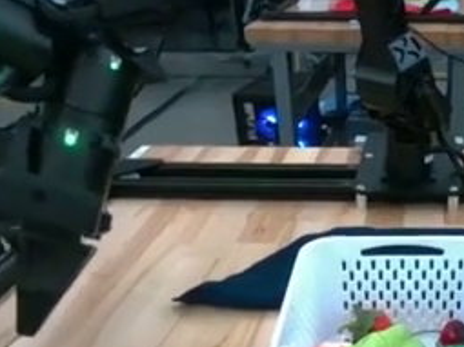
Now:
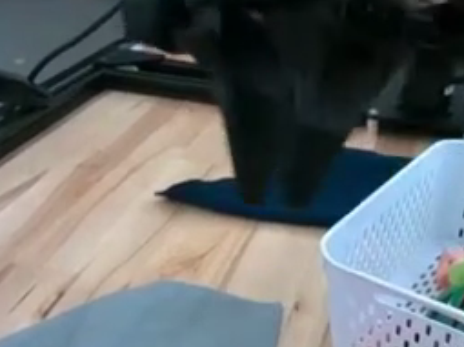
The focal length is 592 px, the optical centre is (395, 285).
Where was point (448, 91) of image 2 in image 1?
[428, 159]
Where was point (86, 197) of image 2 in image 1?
[103, 304]
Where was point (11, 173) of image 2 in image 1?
hidden
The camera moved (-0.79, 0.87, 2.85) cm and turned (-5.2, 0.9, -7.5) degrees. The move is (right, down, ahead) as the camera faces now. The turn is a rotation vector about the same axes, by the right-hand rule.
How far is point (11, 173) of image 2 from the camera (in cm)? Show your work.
In image 1: hidden, so can't triangulate
Estimated depth ≈ 49.3 cm
